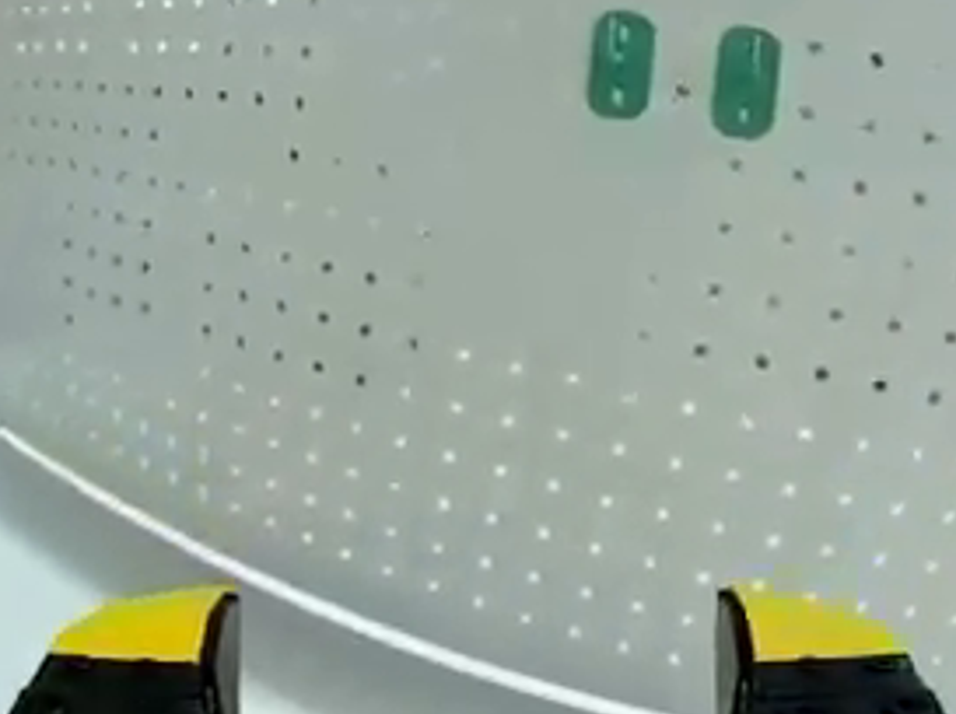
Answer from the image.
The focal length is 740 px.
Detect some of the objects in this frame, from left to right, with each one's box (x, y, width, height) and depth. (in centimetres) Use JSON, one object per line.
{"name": "green plastic hook", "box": [588, 10, 67, 109], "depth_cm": 29.1}
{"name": "green plastic hook", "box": [711, 24, 70, 116], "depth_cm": 27.4}

